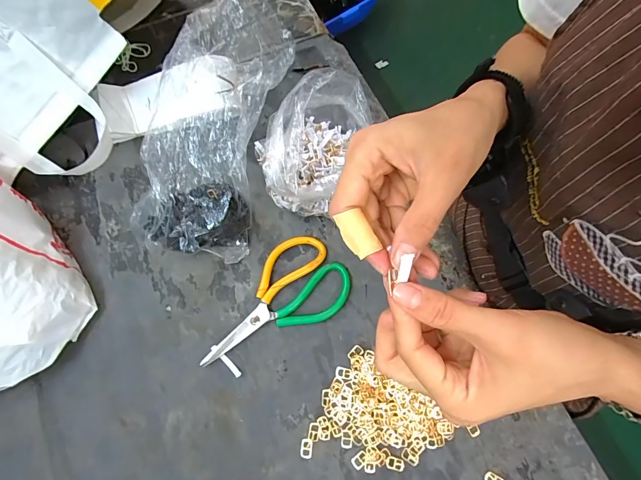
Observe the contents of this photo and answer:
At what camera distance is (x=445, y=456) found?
0.37m

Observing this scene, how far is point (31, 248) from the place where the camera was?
15.96 inches

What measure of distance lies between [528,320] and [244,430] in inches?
12.97

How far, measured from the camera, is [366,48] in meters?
1.38

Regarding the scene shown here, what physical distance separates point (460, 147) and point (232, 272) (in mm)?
330

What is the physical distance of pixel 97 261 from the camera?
1.477 ft

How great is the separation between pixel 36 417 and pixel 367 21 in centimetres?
157.9

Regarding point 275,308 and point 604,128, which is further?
point 275,308

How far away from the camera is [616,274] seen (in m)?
0.23

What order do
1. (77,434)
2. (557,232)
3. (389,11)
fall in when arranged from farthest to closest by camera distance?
(389,11) → (77,434) → (557,232)

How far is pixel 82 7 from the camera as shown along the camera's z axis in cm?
39.2

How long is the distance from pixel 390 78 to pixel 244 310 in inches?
51.44

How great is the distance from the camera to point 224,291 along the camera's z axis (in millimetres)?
435

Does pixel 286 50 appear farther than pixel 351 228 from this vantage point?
Yes

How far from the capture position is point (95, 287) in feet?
1.44

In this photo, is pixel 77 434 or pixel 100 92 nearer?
pixel 77 434

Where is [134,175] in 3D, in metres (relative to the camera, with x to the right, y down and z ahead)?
(-0.258, -0.089, 0.481)

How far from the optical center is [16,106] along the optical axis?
42.4 cm

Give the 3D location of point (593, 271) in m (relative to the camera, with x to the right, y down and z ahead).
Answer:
(0.190, 0.022, 0.242)

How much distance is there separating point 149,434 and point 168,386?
0.169ft

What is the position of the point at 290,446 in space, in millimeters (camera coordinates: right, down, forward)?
(-32, 225, 378)

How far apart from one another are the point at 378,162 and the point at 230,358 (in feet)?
1.01

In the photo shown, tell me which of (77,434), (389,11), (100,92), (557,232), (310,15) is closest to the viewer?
(557,232)
